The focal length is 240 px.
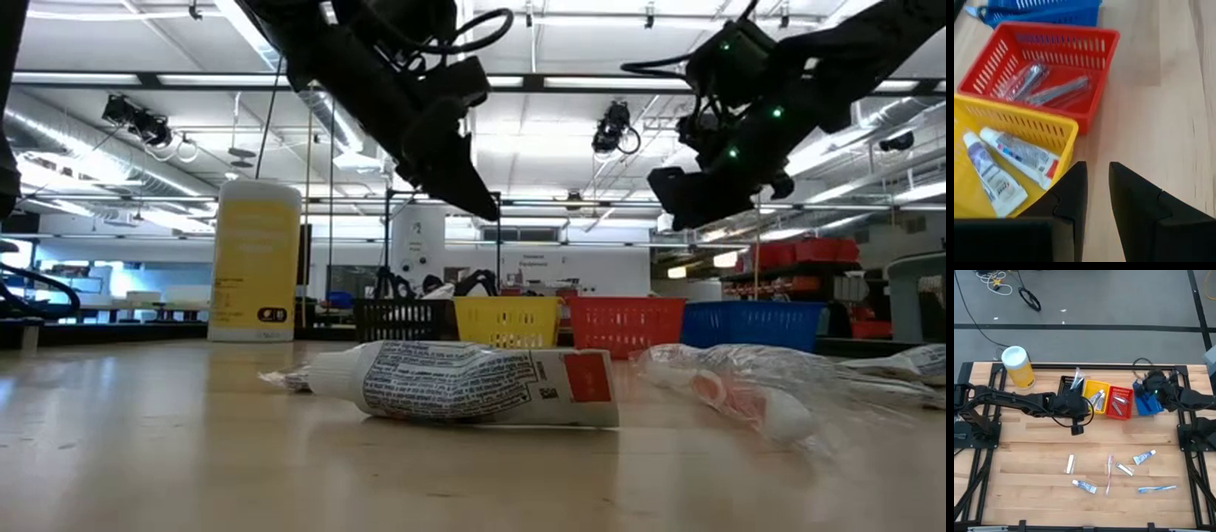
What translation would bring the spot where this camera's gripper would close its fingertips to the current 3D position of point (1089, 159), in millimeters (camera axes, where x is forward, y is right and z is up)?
(138, -3, -10)

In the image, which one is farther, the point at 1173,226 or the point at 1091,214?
the point at 1091,214

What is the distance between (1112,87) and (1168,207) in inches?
9.24

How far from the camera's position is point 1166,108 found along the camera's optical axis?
0.26 metres

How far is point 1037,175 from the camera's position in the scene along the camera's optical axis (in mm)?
237

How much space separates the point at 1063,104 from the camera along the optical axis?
281 millimetres

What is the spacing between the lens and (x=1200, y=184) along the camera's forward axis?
0.22 m

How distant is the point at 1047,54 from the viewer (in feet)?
0.99

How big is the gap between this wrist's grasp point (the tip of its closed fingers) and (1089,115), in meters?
0.10

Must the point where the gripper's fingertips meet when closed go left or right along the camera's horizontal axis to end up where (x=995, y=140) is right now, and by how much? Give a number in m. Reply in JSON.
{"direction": "left", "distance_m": 0.103}

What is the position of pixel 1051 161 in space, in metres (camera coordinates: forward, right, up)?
(0.241, -0.035, -0.031)

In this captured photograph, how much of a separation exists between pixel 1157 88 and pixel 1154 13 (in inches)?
5.24

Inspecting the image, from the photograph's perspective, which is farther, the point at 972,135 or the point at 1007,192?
the point at 972,135

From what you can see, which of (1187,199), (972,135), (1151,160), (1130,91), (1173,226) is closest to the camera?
(1173,226)

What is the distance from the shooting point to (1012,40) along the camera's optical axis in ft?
0.99

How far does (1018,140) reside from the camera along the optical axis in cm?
24.9

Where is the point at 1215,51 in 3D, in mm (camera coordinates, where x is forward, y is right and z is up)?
(290, 159, 96)

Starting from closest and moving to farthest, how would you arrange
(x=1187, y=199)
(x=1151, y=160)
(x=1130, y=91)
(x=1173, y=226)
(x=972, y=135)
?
(x=1173, y=226)
(x=1187, y=199)
(x=1151, y=160)
(x=972, y=135)
(x=1130, y=91)

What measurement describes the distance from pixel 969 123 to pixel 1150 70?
225 millimetres

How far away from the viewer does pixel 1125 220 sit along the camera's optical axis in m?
0.08

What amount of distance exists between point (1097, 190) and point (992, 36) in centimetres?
21.5

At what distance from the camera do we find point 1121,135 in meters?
0.26

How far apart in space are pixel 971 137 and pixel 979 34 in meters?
0.21

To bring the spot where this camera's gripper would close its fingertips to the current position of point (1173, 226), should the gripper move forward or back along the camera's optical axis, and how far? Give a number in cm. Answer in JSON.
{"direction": "back", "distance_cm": 5.9}

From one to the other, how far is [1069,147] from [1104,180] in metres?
0.06

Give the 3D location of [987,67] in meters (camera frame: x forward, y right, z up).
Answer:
(0.274, -0.116, 0.075)

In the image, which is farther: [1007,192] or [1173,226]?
[1007,192]
